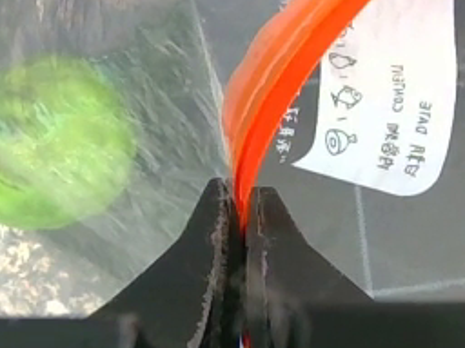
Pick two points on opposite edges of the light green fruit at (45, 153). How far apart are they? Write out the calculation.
True size ≈ 7.5 cm
Edges: (8, 70), (76, 222)
Size in pixels = sqrt((76 - 8)^2 + (222 - 70)^2) = 167 px
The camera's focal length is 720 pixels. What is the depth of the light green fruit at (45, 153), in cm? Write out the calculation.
Distance from the camera = focal length * true size / size in pixels = 720 * 7.5 / 167 = 32.3 cm
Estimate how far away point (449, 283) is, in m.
0.35
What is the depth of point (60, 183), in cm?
30.5
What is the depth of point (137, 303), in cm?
8.6
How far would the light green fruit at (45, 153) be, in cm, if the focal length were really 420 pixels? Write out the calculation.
Distance from the camera = focal length * true size / size in pixels = 420 * 7.5 / 167 = 18.9 cm
